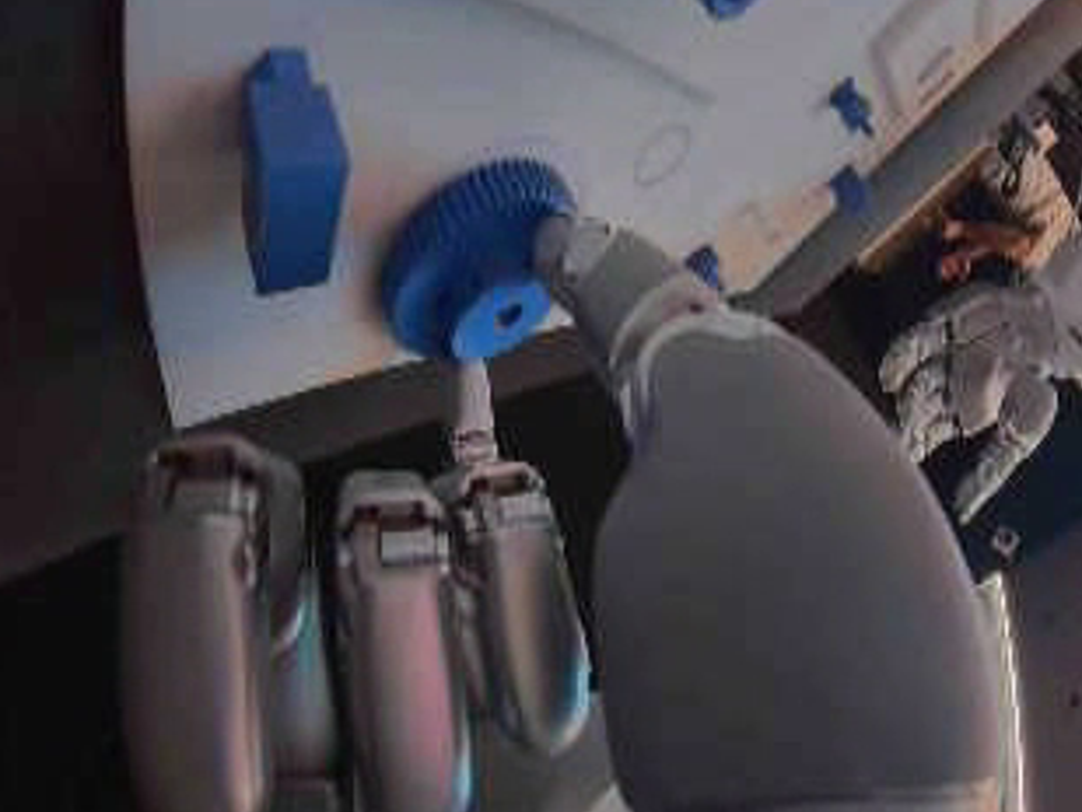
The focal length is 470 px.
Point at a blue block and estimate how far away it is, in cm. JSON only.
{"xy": [295, 166], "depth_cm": 5.2}
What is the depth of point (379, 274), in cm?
12.3
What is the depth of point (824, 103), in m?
0.179
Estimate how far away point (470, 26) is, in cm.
7.6
